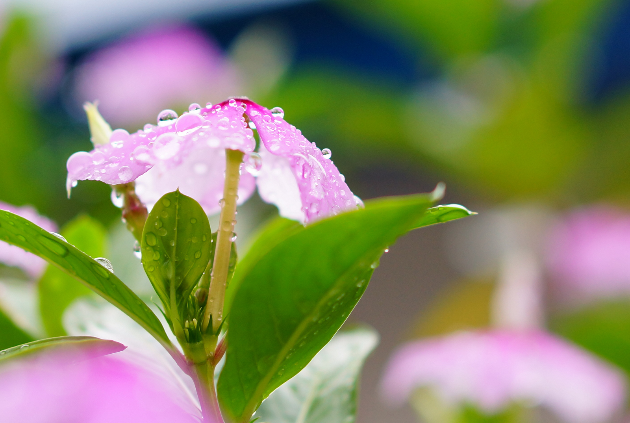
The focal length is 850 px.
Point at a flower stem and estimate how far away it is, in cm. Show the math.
Position in the image: (223, 241)
Opposite edges: (213, 332), (236, 151)
Span in pixels = √((236 - 213)² + (332 - 151)²) = 182 px
True span ≈ 2.6 cm
Depth = focal length · true span / span in pixels = 850 · 2.6 / 182 = 12.1 cm
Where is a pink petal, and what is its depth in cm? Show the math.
Position in the image: (162, 145)
Opposite edges: (68, 172), (244, 121)
Span in pixels = √((244 - 68)² + (172 - 121)²) = 183 px
True span ≈ 2.4 cm
Depth = focal length · true span / span in pixels = 850 · 2.4 / 183 = 11.1 cm
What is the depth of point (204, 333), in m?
0.12
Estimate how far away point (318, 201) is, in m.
0.11
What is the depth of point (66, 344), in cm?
11.6
